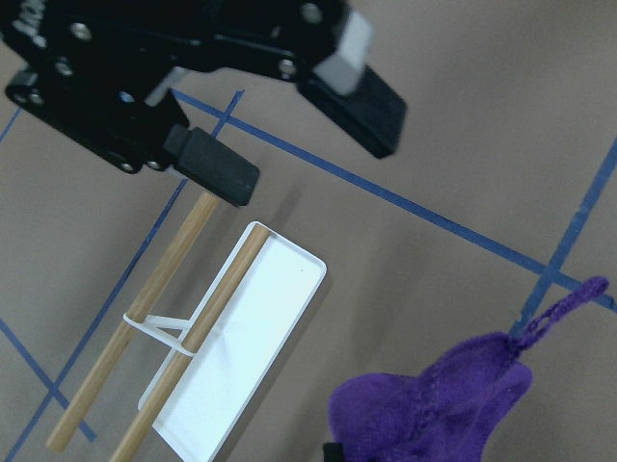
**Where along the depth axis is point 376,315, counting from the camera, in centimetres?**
approximately 41.9 centimetres

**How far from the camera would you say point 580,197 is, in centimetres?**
approximately 37.9 centimetres

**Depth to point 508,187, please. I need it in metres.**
approximately 0.404 metres

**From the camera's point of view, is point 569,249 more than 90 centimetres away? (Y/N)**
N

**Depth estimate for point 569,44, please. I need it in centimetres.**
approximately 41.8 centimetres

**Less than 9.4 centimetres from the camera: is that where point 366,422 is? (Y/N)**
N

